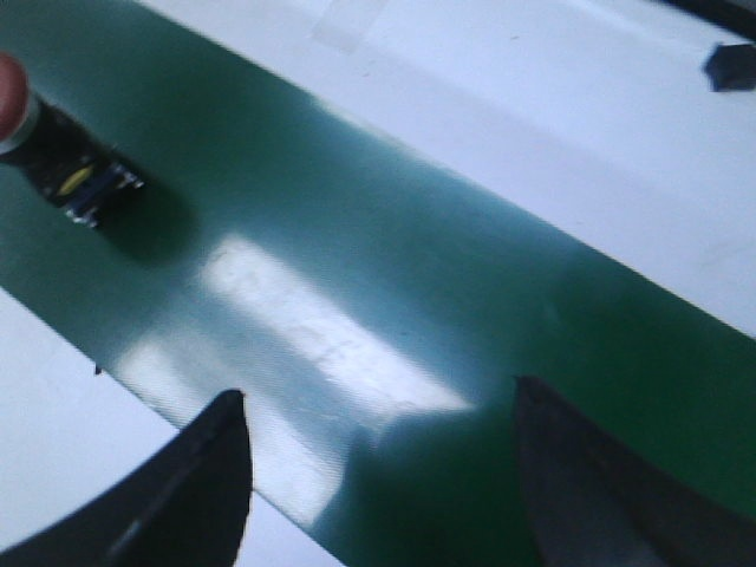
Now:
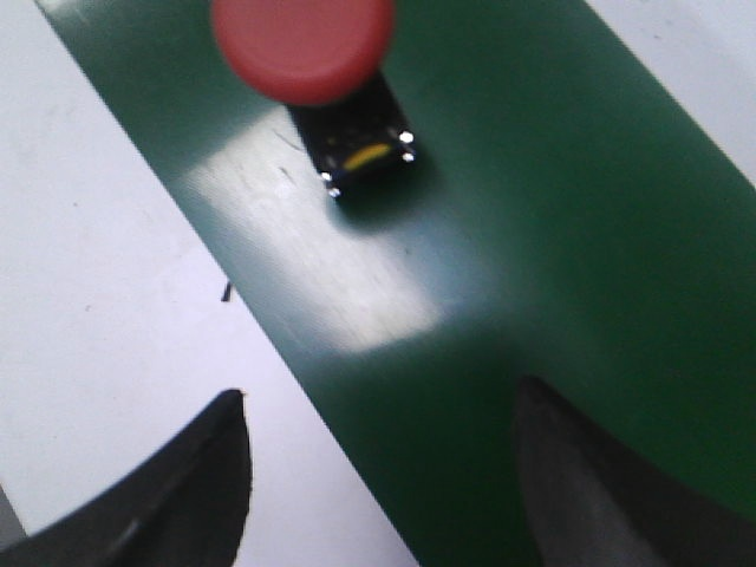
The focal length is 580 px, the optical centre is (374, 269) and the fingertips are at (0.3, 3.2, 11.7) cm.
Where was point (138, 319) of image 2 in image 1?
[30, 414]
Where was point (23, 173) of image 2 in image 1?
out of view
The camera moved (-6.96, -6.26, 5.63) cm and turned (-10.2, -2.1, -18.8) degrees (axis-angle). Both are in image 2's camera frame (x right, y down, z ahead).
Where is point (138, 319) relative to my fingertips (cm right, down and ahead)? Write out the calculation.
Same point in image 1: (30, 414)
Lens distortion: small
Corrected for the turn = (30, 414) rotated by (10.2, 2.1, 18.8) degrees = (51, 198)
Shift in y = 198 − 319 = -121 px
Pixels from centre = 198 − 269 = -71 px
Depth = (focal length × move down − pixels from centre × move ahead) / shift = (580 × (-6.26) − (-71) × 5.63) / (-121) = (-3630.8 − (-399.73)) / (-121) = -3231.07 / (-121) = 26.7 cm
Right of the camera = (x − centre x) × depth / focal length = (138 − 374) × 26.7 / 580 = -10.9 cm
Down from the camera = (y − centre y) × depth / focal length = (319 − 269) × 26.7 / 580 = 2.3 cm
From the fingertips = (right, down, depth) − fingertips = (-10.9, 2.3, 26.7) − (0.3, 3.2, 11.7) = (-11.2, -0.9, 15.0) cm
Between the fingers? no
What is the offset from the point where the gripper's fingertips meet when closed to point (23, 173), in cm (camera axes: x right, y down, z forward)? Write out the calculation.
Same point in image 1: out of view, so can't triangulate
Depth by eye ≈ 27.8 cm
Right of the camera ≈ -16.6 cm
Down from the camera ≈ -4.6 cm
From the fingertips = (right, down, depth) − fingertips = (-16.6, -4.6, 27.8) − (0.3, 3.2, 11.7) = (-16.9, -7.8, 16.1) cm
Between the fingers? no
